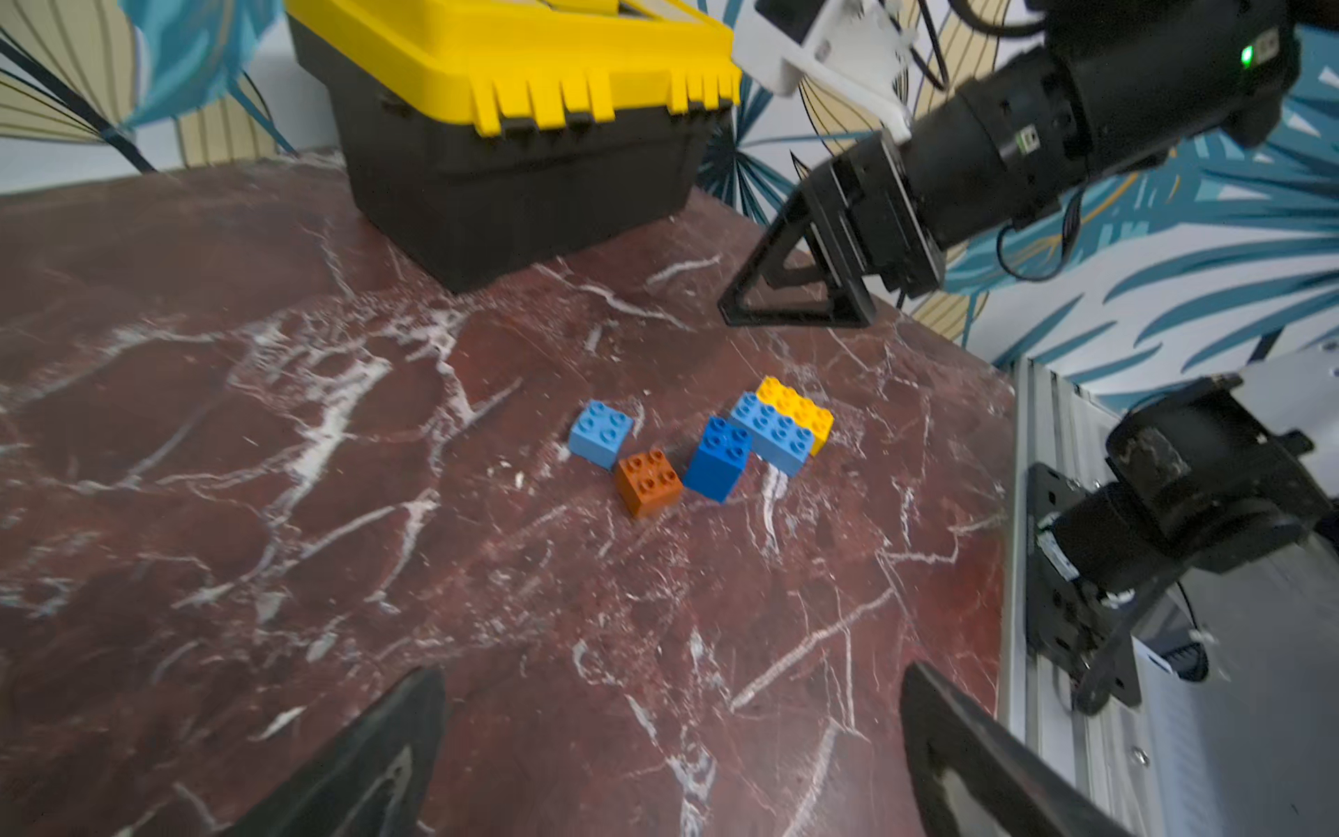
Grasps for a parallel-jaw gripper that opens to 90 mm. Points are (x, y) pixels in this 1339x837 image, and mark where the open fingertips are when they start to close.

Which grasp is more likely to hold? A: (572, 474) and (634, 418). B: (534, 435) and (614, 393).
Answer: A

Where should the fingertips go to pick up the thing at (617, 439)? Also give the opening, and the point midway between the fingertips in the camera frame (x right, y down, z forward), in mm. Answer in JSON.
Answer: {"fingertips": [[563, 421], [635, 456]], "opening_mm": 54, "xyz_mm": [-48, 16, 323]}

